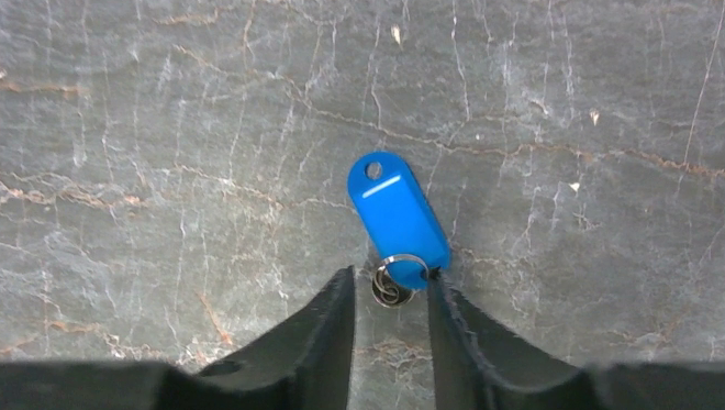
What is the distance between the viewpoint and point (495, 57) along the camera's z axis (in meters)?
0.160

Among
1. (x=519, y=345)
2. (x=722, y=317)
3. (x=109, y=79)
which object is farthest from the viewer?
(x=109, y=79)

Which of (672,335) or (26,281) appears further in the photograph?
(26,281)

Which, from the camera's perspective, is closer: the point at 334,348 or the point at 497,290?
the point at 334,348

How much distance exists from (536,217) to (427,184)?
1.51 inches

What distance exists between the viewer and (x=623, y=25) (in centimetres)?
15.5

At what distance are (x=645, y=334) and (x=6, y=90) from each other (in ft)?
0.782

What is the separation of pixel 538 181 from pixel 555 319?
47 millimetres

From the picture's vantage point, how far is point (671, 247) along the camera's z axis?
15.1cm

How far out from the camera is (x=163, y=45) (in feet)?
0.568

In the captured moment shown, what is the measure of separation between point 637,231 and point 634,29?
68mm

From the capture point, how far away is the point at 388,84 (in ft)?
0.536

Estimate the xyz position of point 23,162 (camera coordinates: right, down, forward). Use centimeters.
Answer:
(-12.0, -1.5, 17.7)

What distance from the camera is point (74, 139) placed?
0.576ft

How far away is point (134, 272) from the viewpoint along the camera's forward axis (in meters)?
0.171

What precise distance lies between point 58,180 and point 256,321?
87 millimetres

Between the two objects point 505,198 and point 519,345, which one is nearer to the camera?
point 519,345

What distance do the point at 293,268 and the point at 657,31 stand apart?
147 mm

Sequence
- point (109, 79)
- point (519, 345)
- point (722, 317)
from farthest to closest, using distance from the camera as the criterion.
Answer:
point (109, 79)
point (722, 317)
point (519, 345)

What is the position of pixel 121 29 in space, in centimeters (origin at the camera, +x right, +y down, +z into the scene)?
(-8.4, -6.2, 17.5)

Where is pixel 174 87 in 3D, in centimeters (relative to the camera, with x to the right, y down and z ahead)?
(-6.5, -4.1, 17.2)

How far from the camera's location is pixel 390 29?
0.164m

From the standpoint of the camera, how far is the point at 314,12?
0.549 feet
